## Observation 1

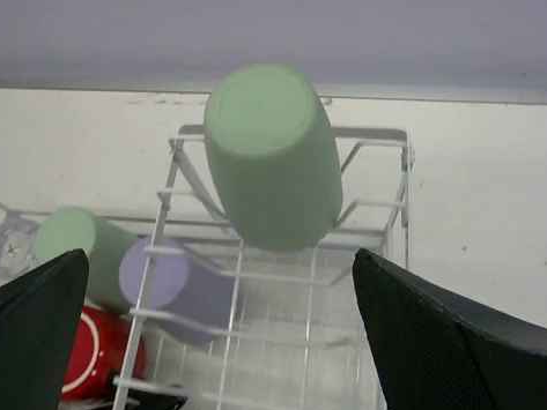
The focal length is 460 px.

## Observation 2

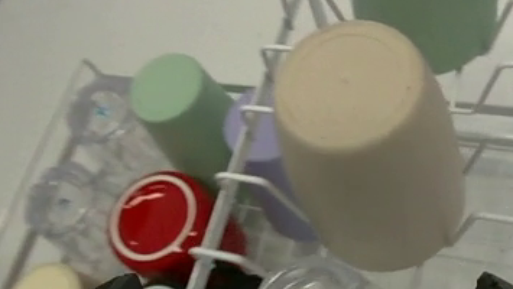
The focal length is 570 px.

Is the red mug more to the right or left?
Left.
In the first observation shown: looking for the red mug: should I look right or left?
Left.
